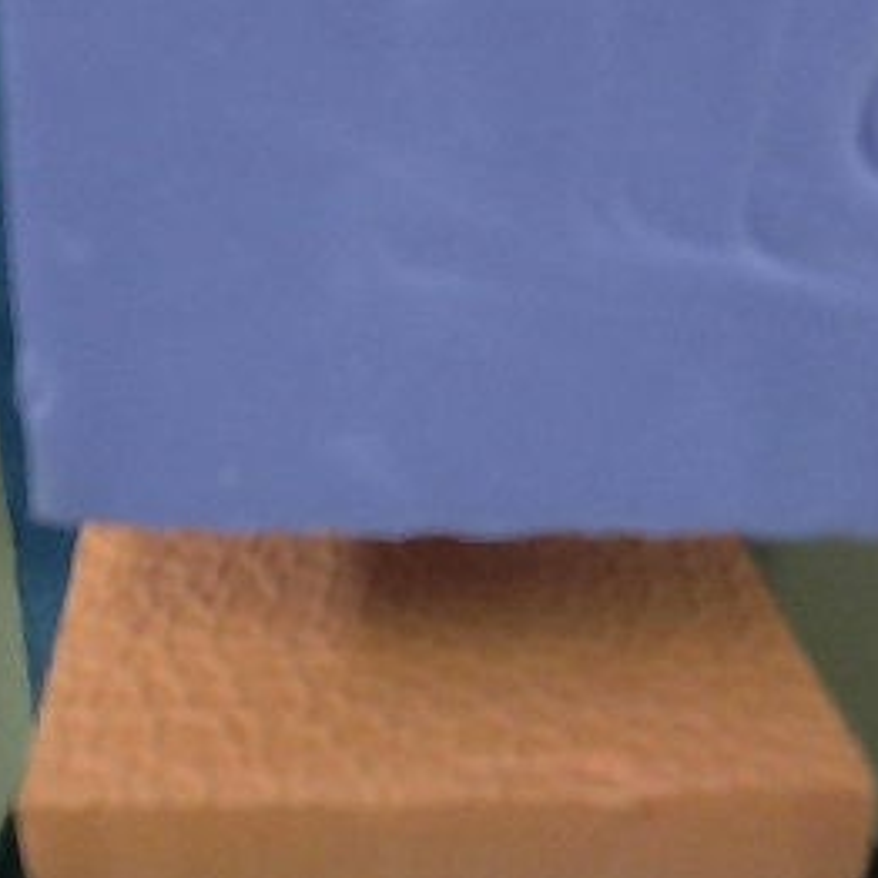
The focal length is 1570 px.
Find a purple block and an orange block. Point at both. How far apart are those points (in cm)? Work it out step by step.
Purple block: at (507, 28), depth ≈ 8.9 cm
Orange block: at (440, 802), depth ≈ 10.4 cm
Difference in the image plane ≈ 4.8 cm
Depth difference = 10.4 − 8.9 = 1.5 cm
Distance = √(difference in the image plane² + depth difference²) = √(4.8² + 1.5²) = 5.0 cm
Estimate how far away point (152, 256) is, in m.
0.094
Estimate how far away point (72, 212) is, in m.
0.094
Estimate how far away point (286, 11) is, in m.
0.089
